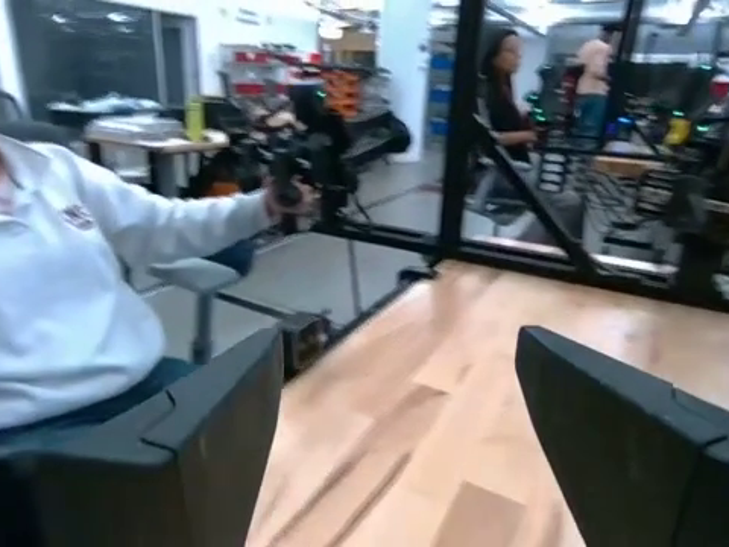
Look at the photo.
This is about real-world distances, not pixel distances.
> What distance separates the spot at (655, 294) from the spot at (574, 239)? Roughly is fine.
Around 13 cm.
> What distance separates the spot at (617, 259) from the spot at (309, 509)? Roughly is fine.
Around 72 cm.
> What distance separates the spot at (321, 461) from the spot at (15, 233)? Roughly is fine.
Around 54 cm.
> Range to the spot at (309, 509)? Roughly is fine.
33 cm.
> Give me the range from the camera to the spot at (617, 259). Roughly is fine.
Maybe 85 cm.
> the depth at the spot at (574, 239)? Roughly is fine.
I'd say 75 cm.
